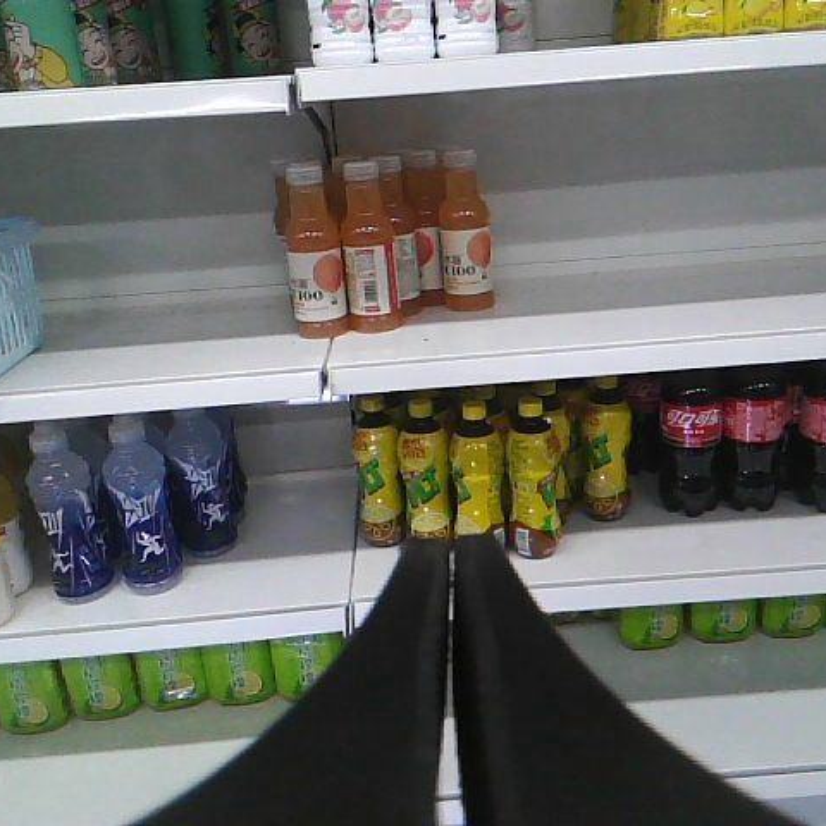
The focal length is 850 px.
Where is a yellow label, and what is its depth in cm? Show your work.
Pixel: (424, 451)
Opposite edges: (403, 484), (448, 482)
Apparent size = sqrt((448 - 403)^2 + (484 - 482)^2) = 45 px
Physical size ≈ 5.6 cm
Distance from the camera = focal length * physical size / apparent size = 850 * 5.6 / 45 = 105.8 cm
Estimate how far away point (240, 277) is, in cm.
121.6
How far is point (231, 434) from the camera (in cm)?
120.1
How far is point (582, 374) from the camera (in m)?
0.92
